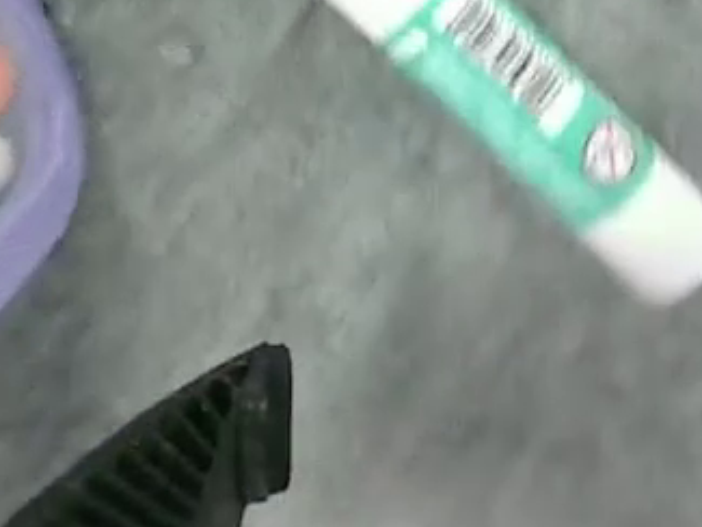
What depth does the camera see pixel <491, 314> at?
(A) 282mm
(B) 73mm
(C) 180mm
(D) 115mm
C

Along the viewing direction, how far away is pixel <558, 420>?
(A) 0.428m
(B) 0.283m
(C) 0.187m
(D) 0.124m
C

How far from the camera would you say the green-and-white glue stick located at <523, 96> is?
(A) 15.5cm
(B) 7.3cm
A

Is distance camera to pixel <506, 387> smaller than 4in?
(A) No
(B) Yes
A

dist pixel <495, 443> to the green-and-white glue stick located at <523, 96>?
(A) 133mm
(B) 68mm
B

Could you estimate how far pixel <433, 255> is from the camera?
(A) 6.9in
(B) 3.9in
A

